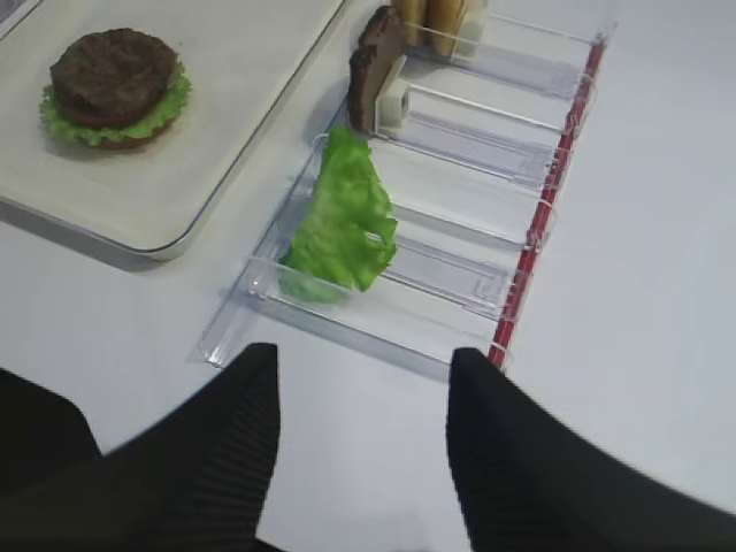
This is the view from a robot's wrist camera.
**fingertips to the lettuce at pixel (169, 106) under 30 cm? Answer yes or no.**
no

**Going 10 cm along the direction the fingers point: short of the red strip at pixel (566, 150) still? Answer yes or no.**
yes

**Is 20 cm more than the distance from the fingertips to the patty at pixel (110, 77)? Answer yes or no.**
no

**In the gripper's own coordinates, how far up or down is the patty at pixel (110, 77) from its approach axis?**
3.8 cm up

